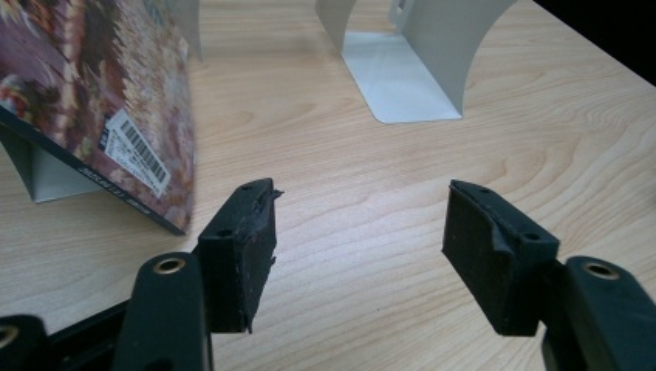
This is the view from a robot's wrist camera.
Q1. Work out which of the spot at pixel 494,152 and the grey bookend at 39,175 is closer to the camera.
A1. grey bookend at 39,175

